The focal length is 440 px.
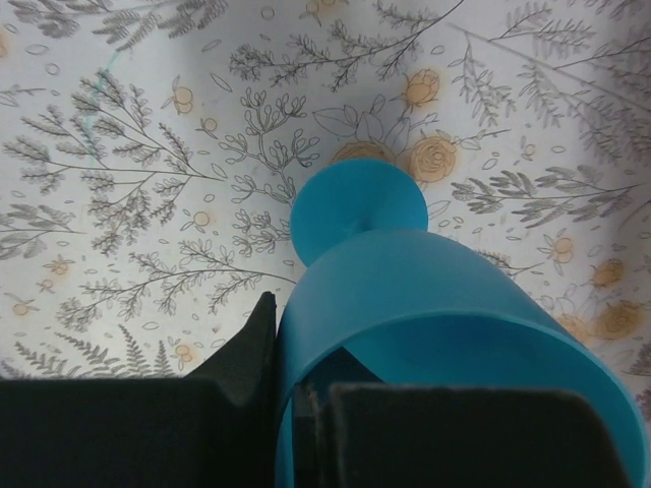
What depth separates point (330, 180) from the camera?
23.2cm

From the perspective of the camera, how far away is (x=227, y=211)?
10.13 inches

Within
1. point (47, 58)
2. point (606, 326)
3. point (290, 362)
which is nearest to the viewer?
point (290, 362)

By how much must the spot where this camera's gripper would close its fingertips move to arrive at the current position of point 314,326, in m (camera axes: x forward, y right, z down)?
(-0.046, 0.011, -0.001)

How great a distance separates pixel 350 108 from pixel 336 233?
0.069 m

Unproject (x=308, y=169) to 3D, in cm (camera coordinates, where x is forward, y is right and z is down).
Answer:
(25.4, -1.0, -4.3)

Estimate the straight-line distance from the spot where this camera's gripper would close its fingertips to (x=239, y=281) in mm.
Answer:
132

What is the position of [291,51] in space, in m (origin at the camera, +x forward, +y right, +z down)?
(0.231, -0.018, -0.101)

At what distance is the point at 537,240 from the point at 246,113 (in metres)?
0.193

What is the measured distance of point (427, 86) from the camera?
0.245 metres

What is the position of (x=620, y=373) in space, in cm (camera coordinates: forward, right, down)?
(32.8, 21.0, 9.2)

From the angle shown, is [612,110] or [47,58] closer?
[47,58]

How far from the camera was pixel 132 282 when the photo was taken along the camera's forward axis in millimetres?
267

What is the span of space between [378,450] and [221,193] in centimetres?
23.6

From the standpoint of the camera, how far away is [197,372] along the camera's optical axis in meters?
0.080

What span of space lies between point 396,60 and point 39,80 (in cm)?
19.1

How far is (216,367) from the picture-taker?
83 millimetres

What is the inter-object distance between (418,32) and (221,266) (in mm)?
172

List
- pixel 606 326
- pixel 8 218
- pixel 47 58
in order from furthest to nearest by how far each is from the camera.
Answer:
pixel 606 326 > pixel 8 218 > pixel 47 58

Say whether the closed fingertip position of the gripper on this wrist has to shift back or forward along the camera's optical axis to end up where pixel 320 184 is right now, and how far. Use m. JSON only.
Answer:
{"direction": "forward", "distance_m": 0.084}

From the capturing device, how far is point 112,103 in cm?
23.0

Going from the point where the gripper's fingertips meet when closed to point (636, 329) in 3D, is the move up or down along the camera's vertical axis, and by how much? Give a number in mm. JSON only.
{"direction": "down", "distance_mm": 39}

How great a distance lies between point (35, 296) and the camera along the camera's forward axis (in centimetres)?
26.3

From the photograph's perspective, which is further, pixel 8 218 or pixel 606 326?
pixel 606 326

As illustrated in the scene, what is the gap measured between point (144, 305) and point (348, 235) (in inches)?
5.48

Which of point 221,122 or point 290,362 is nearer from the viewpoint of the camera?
point 290,362

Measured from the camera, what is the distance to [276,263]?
272mm
